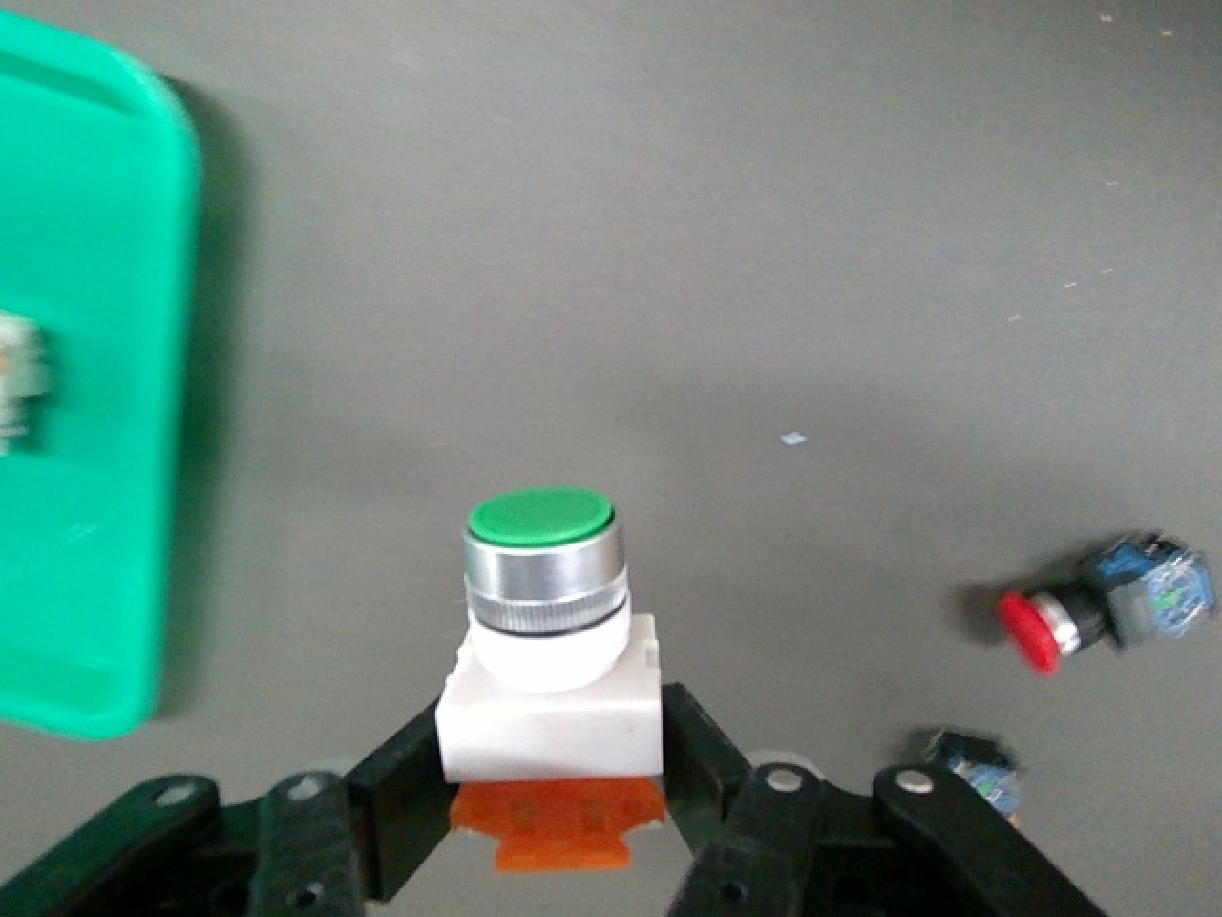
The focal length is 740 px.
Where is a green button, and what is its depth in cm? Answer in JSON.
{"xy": [541, 516], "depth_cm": 13.0}
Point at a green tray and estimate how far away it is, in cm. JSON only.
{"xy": [100, 161], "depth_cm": 31.3}
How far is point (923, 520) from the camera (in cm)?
34.0
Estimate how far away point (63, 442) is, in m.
0.36
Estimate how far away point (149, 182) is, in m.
0.31
